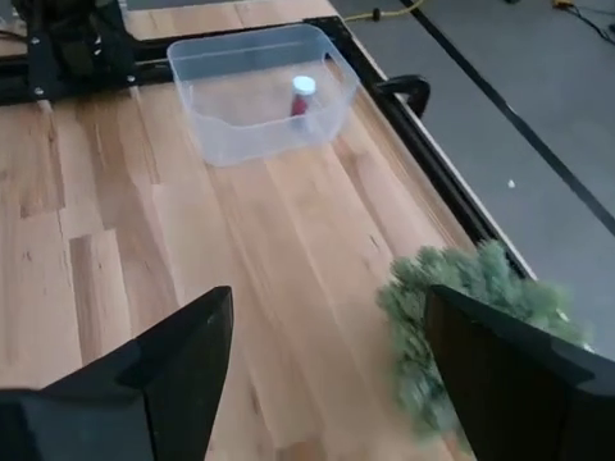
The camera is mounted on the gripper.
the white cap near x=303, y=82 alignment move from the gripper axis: left 0.002 metres; up 0.046 metres
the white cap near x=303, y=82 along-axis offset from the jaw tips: 0.420 metres
